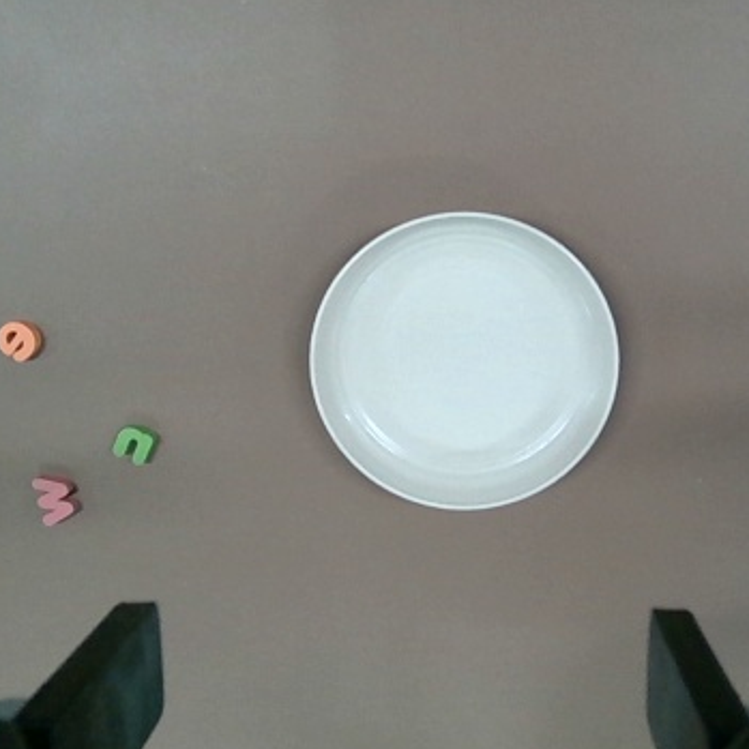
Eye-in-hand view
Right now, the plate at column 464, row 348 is 15.5in from the gripper tips.
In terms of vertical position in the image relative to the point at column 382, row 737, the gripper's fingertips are further up.
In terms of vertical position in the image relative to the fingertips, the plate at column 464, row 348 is further up.
